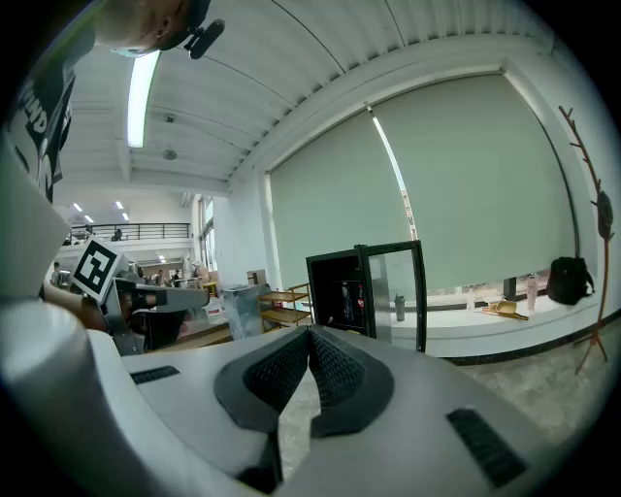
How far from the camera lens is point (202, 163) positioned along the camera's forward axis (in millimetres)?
1966

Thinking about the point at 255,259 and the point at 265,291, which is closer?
the point at 265,291

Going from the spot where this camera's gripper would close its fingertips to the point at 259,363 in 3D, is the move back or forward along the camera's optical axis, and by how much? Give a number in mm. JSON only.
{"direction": "back", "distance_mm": 43}

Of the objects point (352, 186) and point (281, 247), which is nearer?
point (352, 186)

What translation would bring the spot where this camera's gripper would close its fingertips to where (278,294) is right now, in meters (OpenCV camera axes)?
(-0.370, 0.473, 1.584)

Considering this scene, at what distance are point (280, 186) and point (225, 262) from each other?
217.0 centimetres

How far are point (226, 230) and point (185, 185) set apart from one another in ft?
4.016

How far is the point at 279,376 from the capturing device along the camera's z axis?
2.92 inches

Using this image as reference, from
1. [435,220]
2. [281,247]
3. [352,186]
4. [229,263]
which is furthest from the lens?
[229,263]

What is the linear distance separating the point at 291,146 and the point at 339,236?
4.699 feet

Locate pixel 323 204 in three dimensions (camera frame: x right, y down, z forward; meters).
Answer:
(0.153, -0.541, 1.663)

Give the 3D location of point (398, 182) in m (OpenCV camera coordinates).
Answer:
(0.808, -0.632, 1.160)

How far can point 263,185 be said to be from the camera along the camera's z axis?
2183mm

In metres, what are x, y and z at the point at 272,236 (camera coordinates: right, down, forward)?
(-0.581, -0.216, 2.173)

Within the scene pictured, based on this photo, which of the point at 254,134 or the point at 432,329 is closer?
the point at 432,329

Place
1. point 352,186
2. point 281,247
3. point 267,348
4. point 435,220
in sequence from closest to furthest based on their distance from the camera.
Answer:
point 267,348
point 435,220
point 352,186
point 281,247

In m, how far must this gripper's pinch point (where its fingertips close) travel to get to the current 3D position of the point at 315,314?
0.860

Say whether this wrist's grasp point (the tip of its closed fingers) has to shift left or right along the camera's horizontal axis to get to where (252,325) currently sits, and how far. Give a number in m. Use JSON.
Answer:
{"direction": "left", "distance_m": 0.739}

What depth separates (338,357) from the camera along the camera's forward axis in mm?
77

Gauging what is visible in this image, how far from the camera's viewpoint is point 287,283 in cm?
210.3

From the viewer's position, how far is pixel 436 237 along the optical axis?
39.53 inches

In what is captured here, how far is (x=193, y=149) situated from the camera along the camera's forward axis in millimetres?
1612

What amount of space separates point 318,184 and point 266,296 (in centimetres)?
151.2

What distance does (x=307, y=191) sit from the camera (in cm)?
179.7

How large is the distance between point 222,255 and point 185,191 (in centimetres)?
161.7

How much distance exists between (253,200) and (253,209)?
146 millimetres

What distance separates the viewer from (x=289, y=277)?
81.30 inches
